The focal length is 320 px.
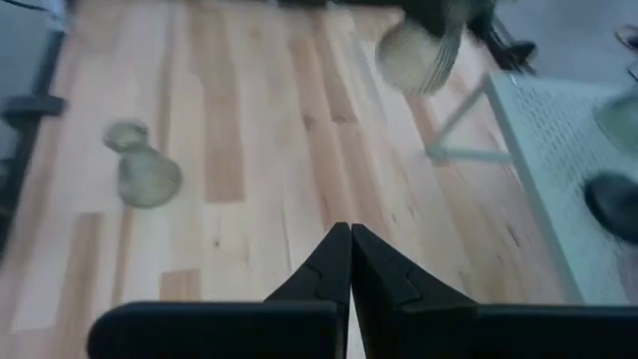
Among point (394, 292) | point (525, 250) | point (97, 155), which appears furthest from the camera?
point (525, 250)

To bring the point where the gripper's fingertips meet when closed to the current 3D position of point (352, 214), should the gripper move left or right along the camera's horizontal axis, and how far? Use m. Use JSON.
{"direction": "right", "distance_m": 0.029}

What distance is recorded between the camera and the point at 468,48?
0.63 metres

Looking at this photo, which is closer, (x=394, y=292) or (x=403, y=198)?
(x=394, y=292)

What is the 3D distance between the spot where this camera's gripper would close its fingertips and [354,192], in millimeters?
309

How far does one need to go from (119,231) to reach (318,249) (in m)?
0.33

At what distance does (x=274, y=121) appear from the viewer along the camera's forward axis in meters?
0.45

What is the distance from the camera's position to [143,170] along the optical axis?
1.100ft

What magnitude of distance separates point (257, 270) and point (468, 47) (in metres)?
0.58

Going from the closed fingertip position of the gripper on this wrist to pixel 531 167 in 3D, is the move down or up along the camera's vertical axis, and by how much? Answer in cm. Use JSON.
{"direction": "up", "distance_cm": 3.1}

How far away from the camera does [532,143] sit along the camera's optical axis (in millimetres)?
299

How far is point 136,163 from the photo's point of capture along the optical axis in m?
0.32

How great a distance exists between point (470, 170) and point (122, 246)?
45.3 centimetres

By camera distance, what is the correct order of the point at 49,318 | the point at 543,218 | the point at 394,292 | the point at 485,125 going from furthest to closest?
the point at 485,125, the point at 49,318, the point at 543,218, the point at 394,292

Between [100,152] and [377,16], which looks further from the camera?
[377,16]

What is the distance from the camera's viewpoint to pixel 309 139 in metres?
0.45

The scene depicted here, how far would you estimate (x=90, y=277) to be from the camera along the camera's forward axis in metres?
0.31

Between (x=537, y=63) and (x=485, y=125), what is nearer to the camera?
(x=485, y=125)

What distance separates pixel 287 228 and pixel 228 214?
6.9cm

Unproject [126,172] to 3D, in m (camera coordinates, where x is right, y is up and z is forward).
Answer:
(-0.200, 0.010, 0.331)

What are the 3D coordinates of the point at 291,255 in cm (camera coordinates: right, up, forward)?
(-3.2, -8.2, 35.9)

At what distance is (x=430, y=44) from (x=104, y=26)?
48.9 centimetres

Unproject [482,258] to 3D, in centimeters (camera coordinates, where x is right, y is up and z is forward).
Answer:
(20.3, -9.6, 40.3)

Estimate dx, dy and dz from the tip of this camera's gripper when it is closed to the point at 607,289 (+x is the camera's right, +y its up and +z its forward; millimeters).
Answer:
(198, -60, 125)

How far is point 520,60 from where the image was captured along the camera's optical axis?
62.1 centimetres

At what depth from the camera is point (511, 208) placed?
0.45m

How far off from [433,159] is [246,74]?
30.2cm
